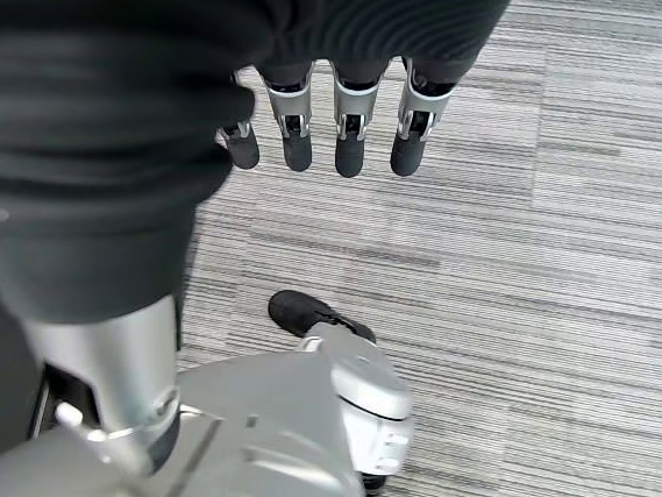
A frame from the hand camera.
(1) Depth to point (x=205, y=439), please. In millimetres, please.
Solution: It's roughly 149 mm from the lens.
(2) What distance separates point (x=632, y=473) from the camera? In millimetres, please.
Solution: Looks like 516 mm.
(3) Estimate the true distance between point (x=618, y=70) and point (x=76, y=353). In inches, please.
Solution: 32.4 in
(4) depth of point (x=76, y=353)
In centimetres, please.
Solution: Maybe 6.3 cm.
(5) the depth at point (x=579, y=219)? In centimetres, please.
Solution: Looks like 58.4 cm.
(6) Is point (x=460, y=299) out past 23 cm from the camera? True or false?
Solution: True.
